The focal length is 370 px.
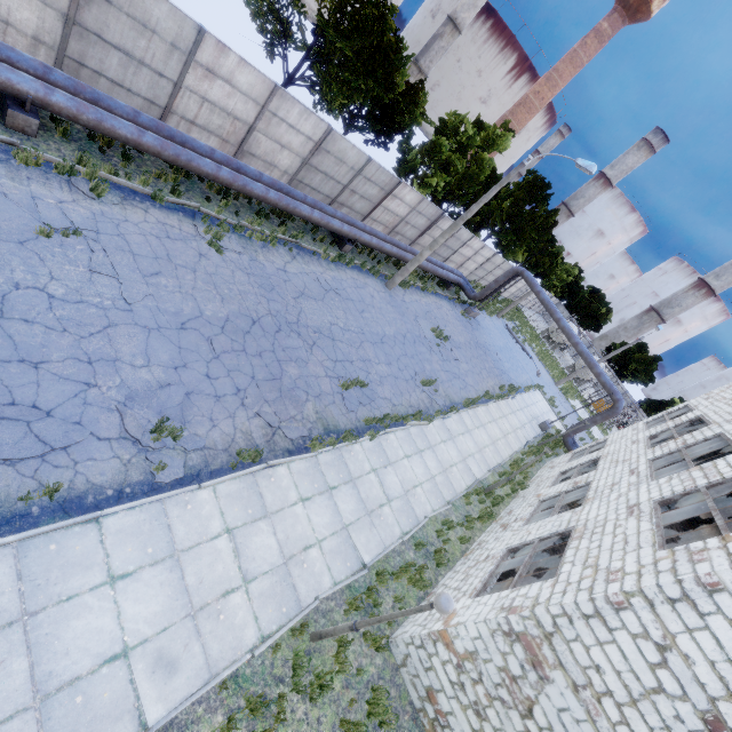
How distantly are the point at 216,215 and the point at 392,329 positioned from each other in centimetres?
904

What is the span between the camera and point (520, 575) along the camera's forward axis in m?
8.46

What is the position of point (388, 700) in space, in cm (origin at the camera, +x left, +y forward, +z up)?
(-47, 766, -700)

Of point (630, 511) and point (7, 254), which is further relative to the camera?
point (630, 511)

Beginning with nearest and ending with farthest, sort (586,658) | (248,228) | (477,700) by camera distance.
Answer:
(586,658)
(477,700)
(248,228)

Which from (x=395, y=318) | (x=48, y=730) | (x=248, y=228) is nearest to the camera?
(x=48, y=730)

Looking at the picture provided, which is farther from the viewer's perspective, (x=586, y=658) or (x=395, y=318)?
(x=395, y=318)

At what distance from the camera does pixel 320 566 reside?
8.27m

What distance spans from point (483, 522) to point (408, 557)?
4.81 m

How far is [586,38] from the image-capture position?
2398 inches

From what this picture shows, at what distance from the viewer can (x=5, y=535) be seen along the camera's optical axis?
202 inches

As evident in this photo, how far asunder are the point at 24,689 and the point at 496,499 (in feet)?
48.3

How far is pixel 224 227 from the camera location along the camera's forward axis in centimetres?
1262

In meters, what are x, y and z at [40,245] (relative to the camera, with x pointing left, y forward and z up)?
(6.96, 7.82, 2.58)

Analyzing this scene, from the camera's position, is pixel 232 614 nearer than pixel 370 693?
Yes

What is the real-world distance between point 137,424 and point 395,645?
7.37 m

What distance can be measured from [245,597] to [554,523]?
8.63 meters

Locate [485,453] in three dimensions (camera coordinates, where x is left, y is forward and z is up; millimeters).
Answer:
(-5745, 17594, -4206)

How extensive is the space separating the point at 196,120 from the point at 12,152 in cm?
660

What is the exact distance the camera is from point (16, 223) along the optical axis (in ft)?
25.3

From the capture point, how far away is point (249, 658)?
6254 mm

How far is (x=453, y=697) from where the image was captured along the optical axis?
24.5 feet

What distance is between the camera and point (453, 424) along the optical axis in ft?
55.2
